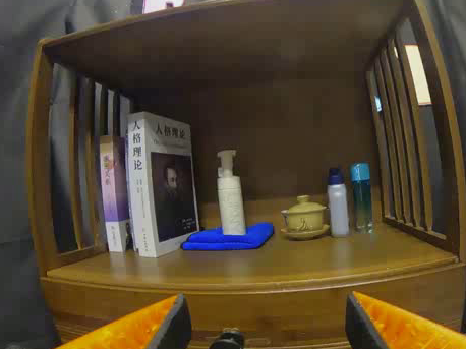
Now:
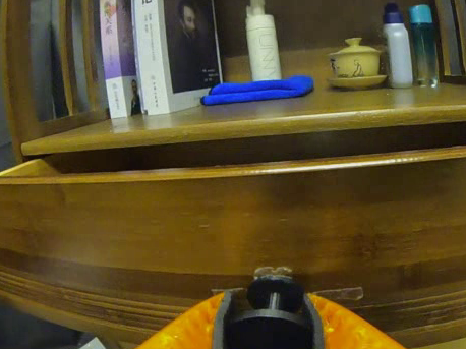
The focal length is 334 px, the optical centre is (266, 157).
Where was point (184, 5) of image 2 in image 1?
[168, 168]
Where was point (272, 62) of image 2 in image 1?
[237, 217]
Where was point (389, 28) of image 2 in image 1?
[331, 189]
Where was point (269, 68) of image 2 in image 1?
[234, 222]
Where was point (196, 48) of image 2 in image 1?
[178, 202]
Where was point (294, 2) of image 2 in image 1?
[259, 148]
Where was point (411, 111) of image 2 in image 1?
[317, 282]
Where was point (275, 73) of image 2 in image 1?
[239, 227]
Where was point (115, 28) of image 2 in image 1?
[113, 181]
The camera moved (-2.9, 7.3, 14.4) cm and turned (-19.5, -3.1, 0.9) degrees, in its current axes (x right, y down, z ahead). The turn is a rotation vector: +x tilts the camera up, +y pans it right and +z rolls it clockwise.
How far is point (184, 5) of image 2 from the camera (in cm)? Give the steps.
Match in image 1: (168, 168)
Lens distortion: too large to triangulate
Estimated depth ≈ 41.8 cm
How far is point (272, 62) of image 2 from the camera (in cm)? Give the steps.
Match in image 1: (237, 217)
Lens distortion: too large to triangulate
Estimated depth ≈ 46.8 cm
